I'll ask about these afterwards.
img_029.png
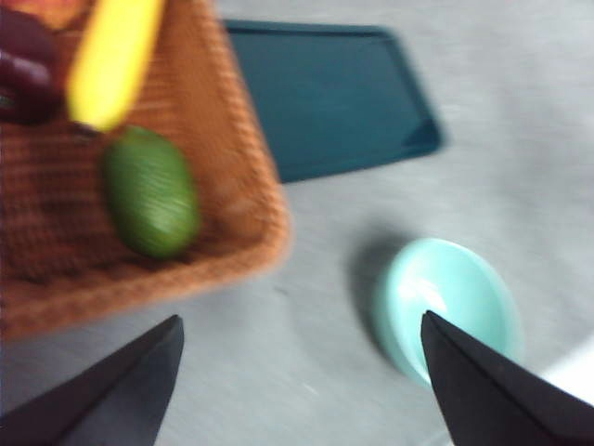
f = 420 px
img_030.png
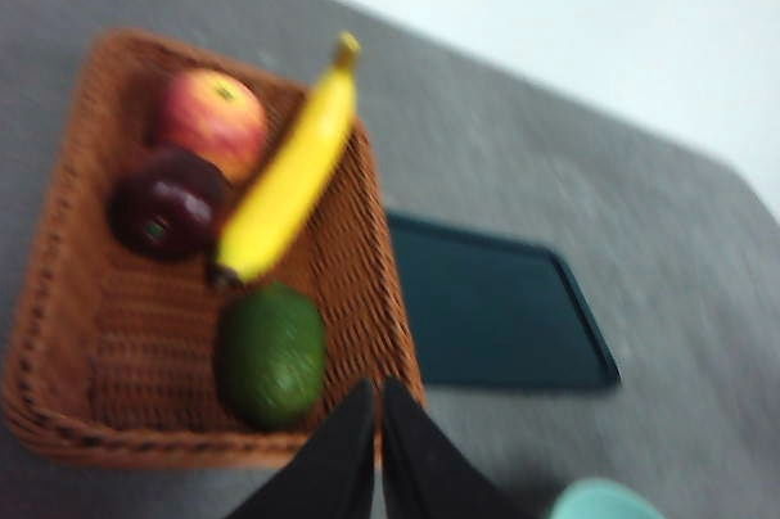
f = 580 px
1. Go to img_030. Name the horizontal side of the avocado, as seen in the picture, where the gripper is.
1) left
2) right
2
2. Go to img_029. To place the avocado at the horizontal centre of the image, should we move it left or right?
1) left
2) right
2
